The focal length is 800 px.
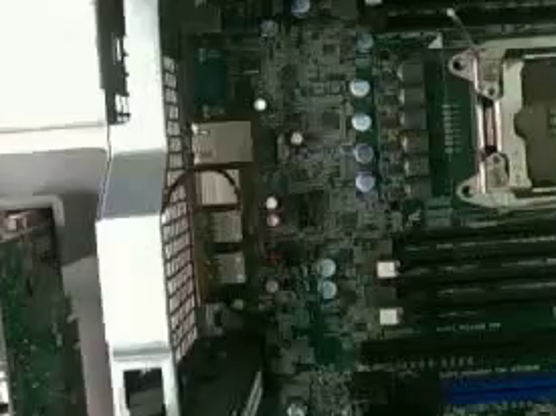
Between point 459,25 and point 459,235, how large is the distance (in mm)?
94

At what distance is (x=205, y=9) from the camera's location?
330 millimetres

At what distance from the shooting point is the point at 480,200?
349mm

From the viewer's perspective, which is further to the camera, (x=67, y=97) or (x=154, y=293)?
(x=67, y=97)

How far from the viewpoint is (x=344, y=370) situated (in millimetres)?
363

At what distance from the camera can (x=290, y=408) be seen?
0.366m

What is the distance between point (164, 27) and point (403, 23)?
14.9cm

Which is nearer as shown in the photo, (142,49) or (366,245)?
(142,49)

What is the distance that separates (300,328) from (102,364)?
0.315 ft

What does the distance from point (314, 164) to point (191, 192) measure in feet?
0.198

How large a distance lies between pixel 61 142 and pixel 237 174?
0.099 metres

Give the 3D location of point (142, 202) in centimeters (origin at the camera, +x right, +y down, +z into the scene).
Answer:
(-3.5, -0.2, 21.2)

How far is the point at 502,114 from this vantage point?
343 mm

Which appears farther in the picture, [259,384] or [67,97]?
[67,97]

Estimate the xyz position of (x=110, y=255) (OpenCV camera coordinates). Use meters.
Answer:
(-0.043, 0.012, 0.211)

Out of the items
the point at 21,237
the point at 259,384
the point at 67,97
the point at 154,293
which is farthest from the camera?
the point at 67,97

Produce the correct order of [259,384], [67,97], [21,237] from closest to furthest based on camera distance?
[21,237] → [259,384] → [67,97]

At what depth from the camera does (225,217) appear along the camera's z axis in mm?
346

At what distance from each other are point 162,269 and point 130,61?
59 millimetres

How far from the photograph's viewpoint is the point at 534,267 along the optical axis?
349mm

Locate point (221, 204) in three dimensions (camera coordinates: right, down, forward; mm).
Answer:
(-23, -2, 337)

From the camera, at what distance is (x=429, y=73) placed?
34.7cm

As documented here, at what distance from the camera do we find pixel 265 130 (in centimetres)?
35.6
